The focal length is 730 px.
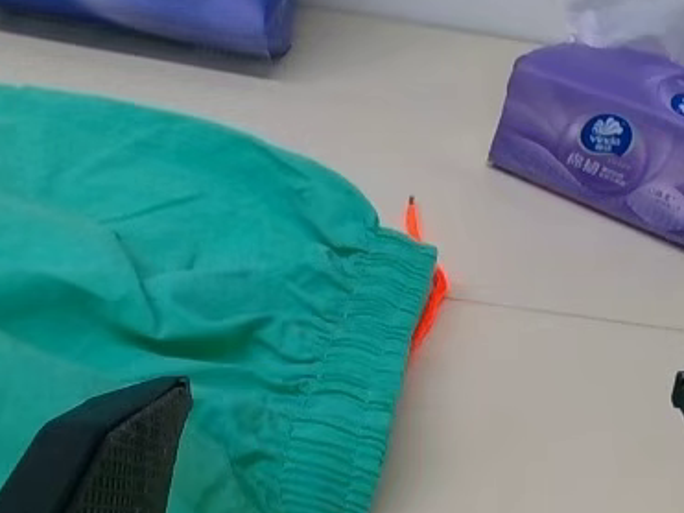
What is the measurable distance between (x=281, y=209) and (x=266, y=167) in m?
0.025

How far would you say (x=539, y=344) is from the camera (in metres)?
0.266

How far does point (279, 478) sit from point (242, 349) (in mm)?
60

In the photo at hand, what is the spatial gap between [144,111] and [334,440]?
0.218 metres

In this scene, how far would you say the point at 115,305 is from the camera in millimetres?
237

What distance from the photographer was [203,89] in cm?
44.3

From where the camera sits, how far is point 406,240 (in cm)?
30.0

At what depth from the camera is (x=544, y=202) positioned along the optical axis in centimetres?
37.8

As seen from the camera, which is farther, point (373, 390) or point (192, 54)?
point (192, 54)

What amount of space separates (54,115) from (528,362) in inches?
9.89

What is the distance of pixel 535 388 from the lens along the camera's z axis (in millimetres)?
242

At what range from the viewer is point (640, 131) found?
13.98 inches

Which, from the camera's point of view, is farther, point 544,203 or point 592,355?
point 544,203

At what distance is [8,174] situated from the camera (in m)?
0.316

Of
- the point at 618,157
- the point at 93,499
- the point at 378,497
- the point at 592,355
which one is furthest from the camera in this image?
the point at 618,157

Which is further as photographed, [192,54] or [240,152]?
[192,54]

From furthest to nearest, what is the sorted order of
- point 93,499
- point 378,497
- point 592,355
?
point 592,355 → point 378,497 → point 93,499

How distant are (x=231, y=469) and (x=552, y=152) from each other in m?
0.261

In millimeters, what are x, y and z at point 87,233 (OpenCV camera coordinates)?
(-91, -8, 267)

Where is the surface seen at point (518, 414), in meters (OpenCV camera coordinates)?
(0.057, 0.050, 0.228)

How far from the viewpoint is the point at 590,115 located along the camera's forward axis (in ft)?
1.208

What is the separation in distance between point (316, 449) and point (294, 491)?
0.053ft

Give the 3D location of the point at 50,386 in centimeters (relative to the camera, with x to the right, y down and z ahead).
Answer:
(-6.6, 3.0, 16.6)
